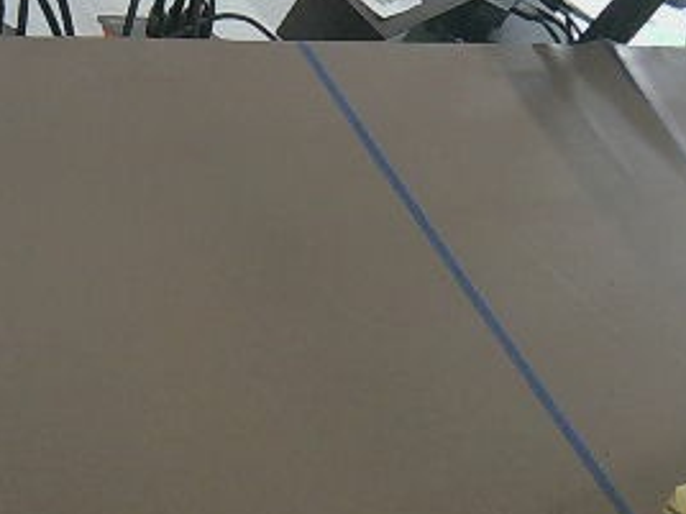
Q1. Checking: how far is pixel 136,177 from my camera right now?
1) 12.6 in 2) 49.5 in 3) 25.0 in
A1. 3

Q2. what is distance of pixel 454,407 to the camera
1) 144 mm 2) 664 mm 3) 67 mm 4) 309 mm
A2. 2

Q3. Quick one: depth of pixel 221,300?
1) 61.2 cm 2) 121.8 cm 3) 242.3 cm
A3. 1

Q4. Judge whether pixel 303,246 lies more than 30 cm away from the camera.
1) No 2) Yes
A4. 2

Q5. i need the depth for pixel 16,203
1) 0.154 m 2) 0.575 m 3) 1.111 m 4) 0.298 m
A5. 2

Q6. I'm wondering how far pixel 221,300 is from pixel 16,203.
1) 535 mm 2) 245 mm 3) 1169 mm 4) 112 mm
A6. 4

